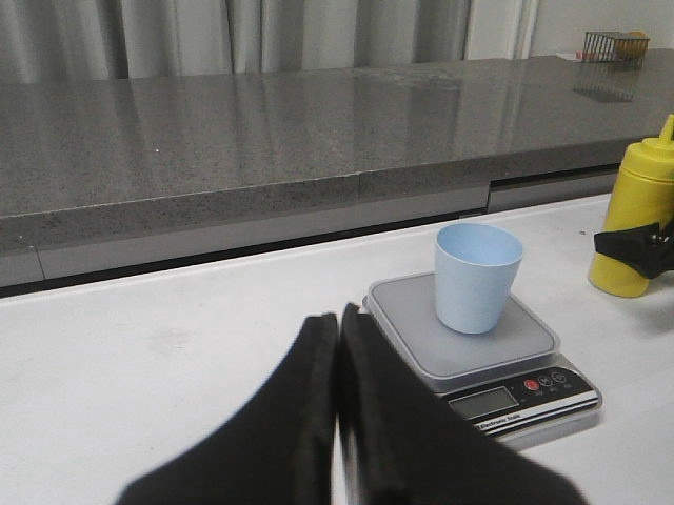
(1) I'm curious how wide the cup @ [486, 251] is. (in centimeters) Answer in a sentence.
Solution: The breadth of the cup @ [486, 251] is about 6.5 centimeters.
